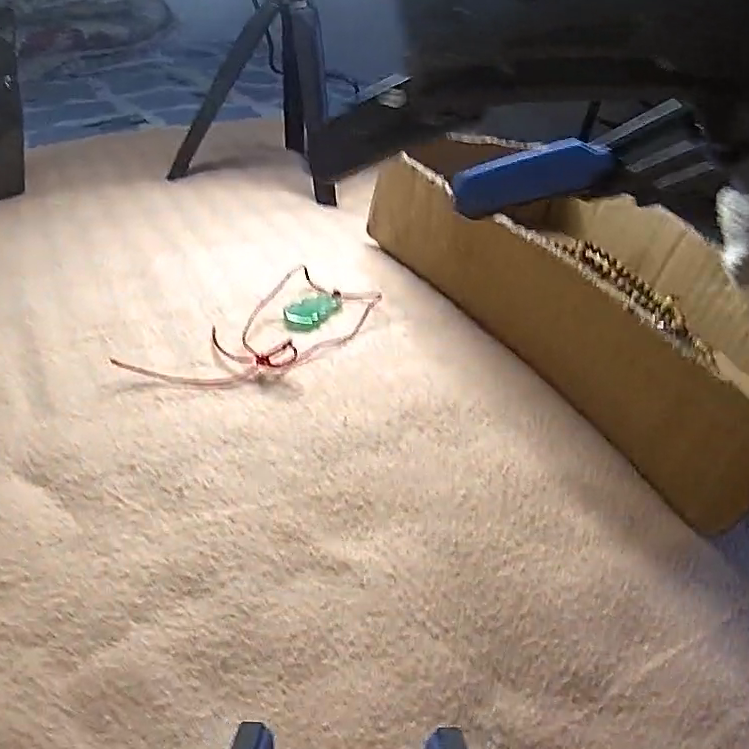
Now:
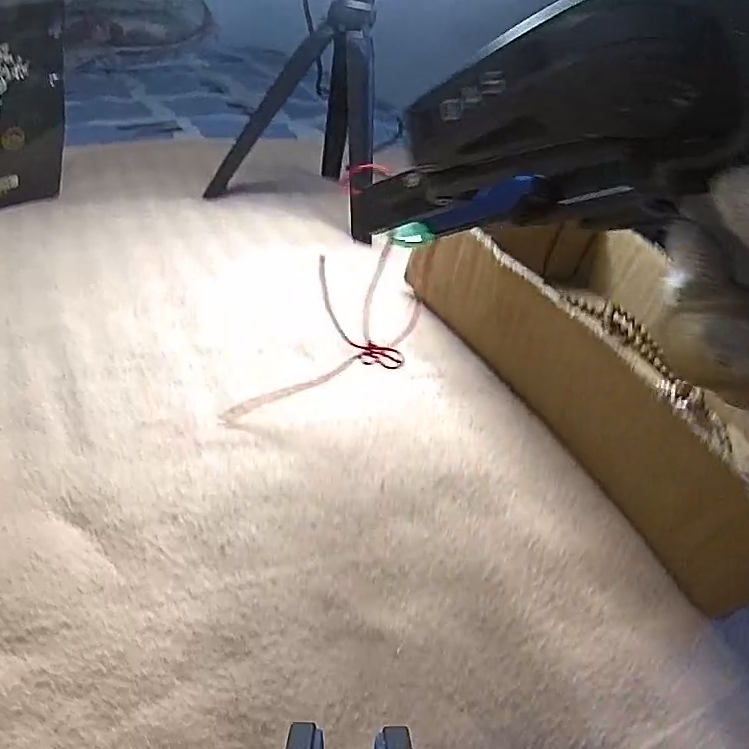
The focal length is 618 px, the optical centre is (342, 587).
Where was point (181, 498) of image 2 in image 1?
[139, 449]
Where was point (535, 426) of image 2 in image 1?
[506, 358]
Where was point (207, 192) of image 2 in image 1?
[170, 174]
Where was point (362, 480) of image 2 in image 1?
[324, 418]
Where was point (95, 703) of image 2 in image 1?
[52, 650]
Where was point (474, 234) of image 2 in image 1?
[428, 174]
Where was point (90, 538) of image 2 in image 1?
[50, 494]
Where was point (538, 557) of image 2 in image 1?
[514, 481]
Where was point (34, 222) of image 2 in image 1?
[0, 218]
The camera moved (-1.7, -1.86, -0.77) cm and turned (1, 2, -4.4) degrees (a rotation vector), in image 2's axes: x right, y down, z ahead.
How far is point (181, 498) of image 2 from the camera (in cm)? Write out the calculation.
Same point in image 1: (139, 449)
Lens distortion: too large to triangulate
Estimated depth ≈ 20.6 cm
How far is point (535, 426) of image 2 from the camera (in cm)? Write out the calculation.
Same point in image 1: (506, 358)
Lens distortion: too large to triangulate
Estimated depth ≈ 27.4 cm
